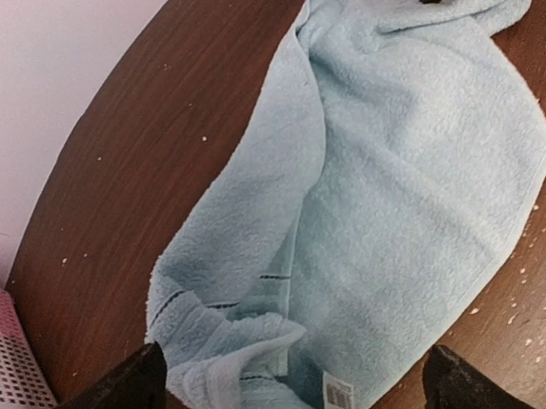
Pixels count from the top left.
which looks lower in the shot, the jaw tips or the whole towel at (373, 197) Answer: the jaw tips
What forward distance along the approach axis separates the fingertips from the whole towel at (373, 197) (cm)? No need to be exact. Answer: ~12cm
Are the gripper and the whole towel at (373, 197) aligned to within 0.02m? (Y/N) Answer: N
